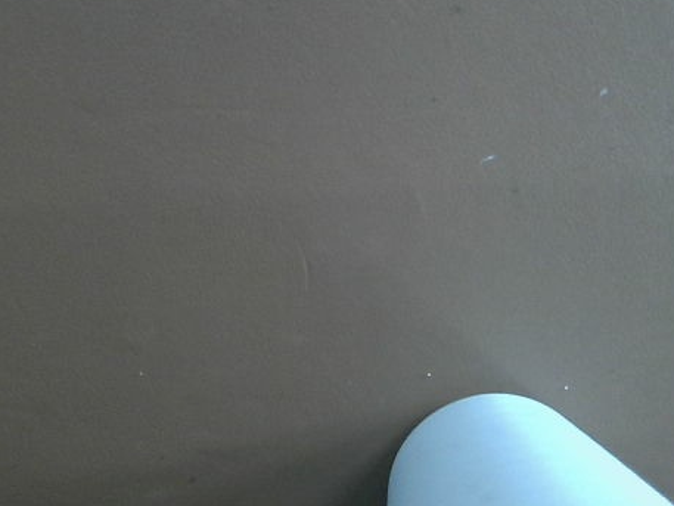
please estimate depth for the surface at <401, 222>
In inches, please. 7 in
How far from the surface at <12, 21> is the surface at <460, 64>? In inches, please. 4 in
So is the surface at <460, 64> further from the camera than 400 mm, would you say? No
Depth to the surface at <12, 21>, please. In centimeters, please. 17 cm
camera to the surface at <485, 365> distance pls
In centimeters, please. 19 cm
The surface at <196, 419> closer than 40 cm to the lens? Yes
